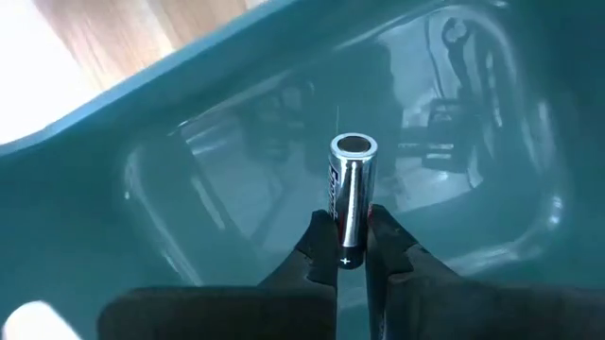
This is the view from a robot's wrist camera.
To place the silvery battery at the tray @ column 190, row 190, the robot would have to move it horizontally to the left in the image.
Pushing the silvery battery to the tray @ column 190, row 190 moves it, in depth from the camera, farther
